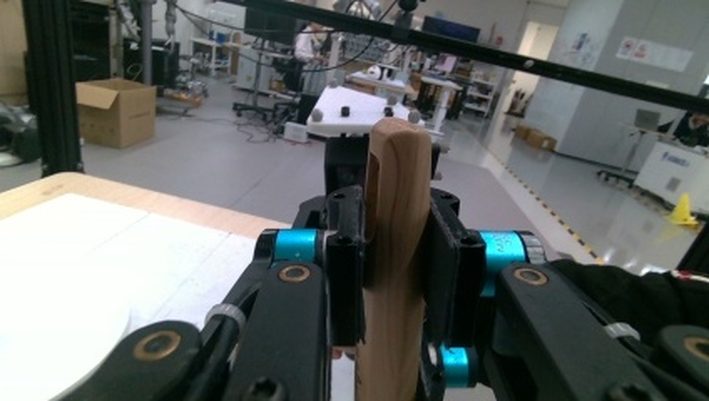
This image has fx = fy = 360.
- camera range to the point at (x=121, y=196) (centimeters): 58.3
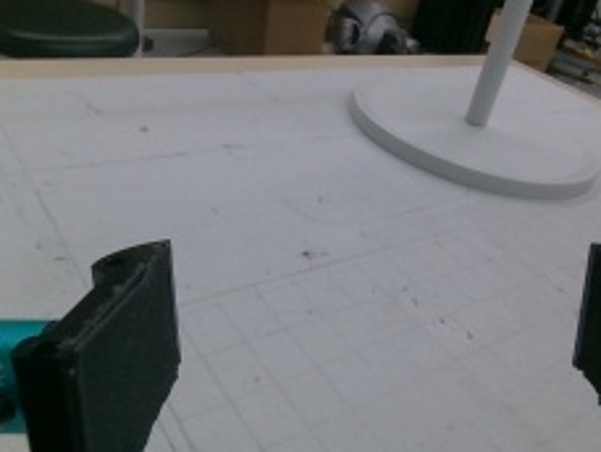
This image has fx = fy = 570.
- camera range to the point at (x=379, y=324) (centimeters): 25.7
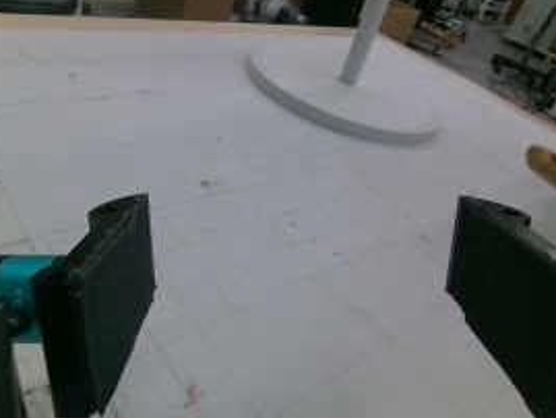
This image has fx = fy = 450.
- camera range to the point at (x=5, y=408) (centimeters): 4.6
